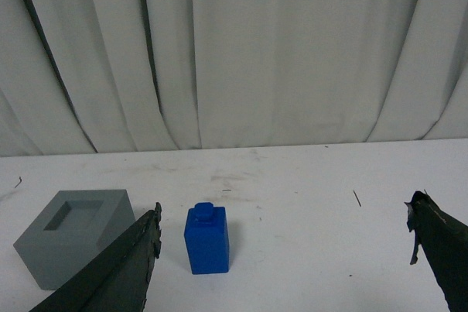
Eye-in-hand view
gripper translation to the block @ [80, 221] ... 21.2 cm to the left, 19.9 cm down and 19.6 cm forward.
